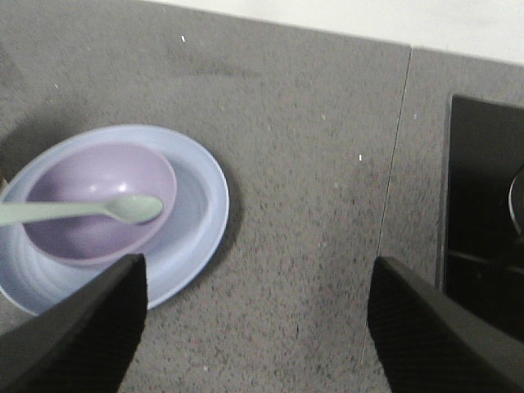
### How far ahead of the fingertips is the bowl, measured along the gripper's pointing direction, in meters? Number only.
0.290

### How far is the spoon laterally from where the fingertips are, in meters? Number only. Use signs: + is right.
-0.123

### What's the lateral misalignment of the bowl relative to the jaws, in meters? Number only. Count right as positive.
-0.158

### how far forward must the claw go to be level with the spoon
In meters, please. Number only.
0.259

